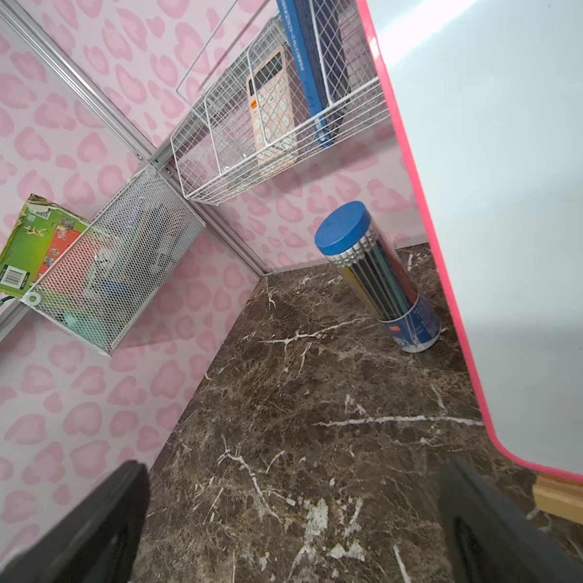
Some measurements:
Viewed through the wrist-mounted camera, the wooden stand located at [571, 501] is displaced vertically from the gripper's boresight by 0.130 metres down.
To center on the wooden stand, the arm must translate right.
